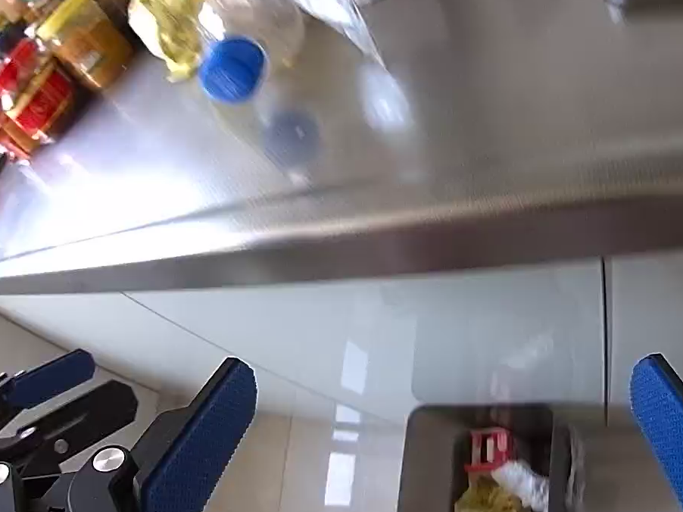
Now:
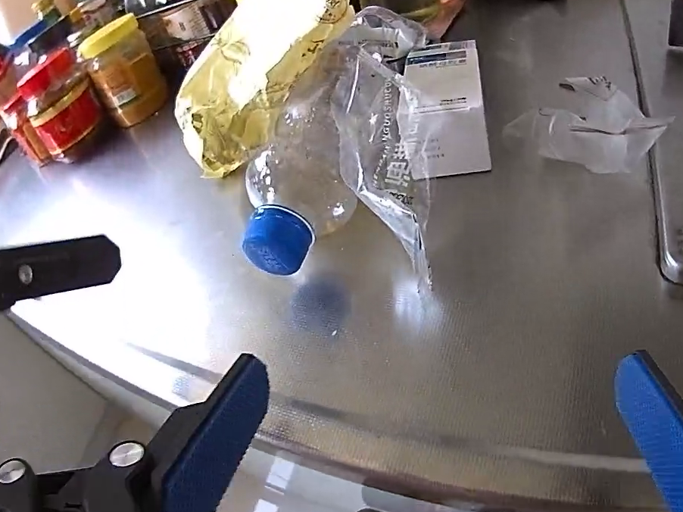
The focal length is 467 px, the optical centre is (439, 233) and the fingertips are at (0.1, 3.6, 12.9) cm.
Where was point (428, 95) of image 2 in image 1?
out of view
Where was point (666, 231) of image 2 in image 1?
out of view
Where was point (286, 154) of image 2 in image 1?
out of view
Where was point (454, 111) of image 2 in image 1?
out of view
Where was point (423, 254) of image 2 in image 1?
[374, 47]
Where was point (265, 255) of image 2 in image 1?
[223, 81]
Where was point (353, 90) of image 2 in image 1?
out of view
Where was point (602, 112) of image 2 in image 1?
out of view
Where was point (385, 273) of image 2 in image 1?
[346, 84]
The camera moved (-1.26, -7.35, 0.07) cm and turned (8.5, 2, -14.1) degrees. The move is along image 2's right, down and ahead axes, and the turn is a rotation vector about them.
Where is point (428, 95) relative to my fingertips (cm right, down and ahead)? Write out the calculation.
Match in image 1: out of view, so can't triangulate
Depth: about 23.9 cm
Right of the camera: about -0.6 cm
Down from the camera: about -7.3 cm
From the fingertips = (right, down, depth) - fingertips = (-0.6, -7.3, 23.9) - (0.1, 3.6, 12.9) = (-0.7, -10.9, 11.0) cm
Between the fingers? no
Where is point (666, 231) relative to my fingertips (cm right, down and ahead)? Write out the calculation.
Match in image 1: out of view, so can't triangulate
Depth: about 19.7 cm
Right of the camera: about 10.5 cm
Down from the camera: about -0.1 cm
From the fingertips = (right, down, depth) - fingertips = (10.5, -0.1, 19.7) - (0.1, 3.6, 12.9) = (10.4, -3.7, 6.8) cm
Between the fingers? no
